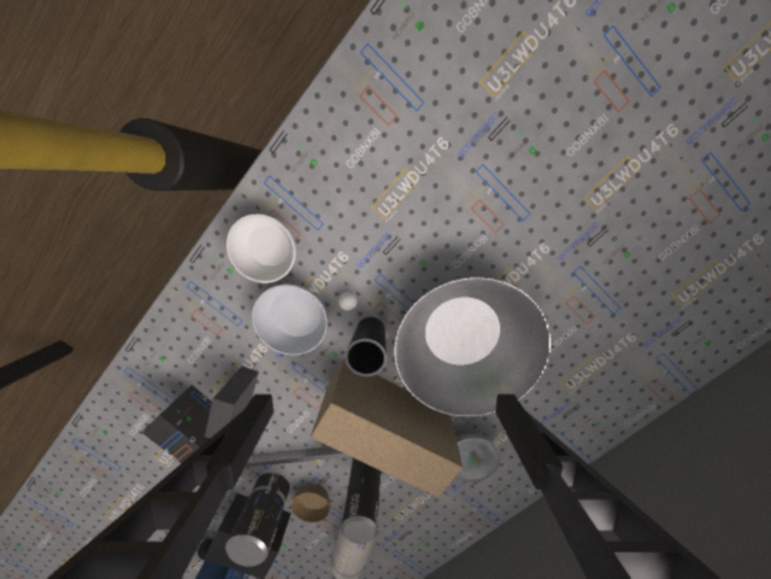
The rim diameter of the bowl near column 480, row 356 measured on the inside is 20.9 centimetres.
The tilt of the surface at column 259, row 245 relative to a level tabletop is 0°.
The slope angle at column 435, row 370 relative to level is 37°.
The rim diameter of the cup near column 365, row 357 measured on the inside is 5.0 centimetres.
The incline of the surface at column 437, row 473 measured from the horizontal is 0°.
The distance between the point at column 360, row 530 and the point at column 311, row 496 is 19.3 centimetres.
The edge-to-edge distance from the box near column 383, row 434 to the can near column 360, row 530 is 7.1 centimetres.
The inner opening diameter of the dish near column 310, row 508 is 7.1 centimetres.
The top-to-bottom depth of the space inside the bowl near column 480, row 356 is 6.4 centimetres.
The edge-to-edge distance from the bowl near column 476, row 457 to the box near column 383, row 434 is 1.5 centimetres.
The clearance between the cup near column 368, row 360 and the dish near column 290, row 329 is 4.0 centimetres.
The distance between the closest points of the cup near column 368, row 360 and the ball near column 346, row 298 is 2.5 centimetres.
